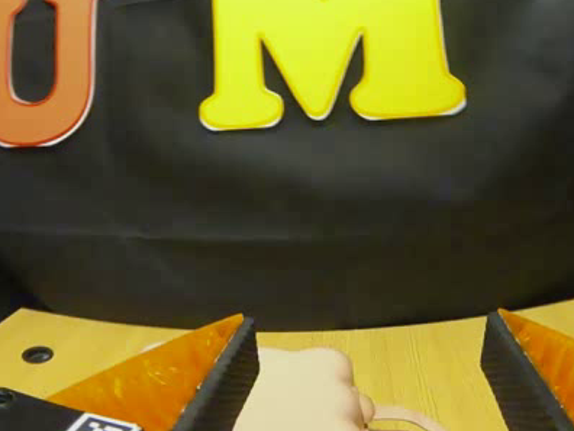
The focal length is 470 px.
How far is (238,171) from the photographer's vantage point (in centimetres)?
57.2

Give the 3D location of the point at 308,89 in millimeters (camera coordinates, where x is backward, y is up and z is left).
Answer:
(-524, 168, -23)

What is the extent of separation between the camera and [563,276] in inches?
22.71

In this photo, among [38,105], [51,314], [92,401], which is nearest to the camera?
[92,401]

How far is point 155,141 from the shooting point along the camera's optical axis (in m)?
0.57

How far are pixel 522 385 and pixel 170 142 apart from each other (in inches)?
21.25

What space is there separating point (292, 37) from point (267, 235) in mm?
284

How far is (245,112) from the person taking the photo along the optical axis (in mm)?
546

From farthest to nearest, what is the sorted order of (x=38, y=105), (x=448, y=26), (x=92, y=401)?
(x=38, y=105) > (x=448, y=26) > (x=92, y=401)

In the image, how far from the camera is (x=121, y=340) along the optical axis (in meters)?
0.66

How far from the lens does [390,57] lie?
1.634 ft

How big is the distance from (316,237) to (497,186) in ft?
0.80

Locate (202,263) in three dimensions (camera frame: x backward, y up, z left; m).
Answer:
(-0.622, -0.077, 0.117)

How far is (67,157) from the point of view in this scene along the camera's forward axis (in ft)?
1.96

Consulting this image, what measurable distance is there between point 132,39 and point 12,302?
0.55 meters

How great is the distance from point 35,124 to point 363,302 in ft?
1.78

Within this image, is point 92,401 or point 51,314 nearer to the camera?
point 92,401

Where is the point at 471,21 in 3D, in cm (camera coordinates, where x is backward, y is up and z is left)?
(-47.0, 26.1, -21.8)

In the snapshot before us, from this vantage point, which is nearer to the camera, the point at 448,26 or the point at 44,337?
the point at 448,26

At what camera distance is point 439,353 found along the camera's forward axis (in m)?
0.56

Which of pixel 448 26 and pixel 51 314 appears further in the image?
pixel 51 314

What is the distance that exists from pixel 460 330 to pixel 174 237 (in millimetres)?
417

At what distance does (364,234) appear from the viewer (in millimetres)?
581
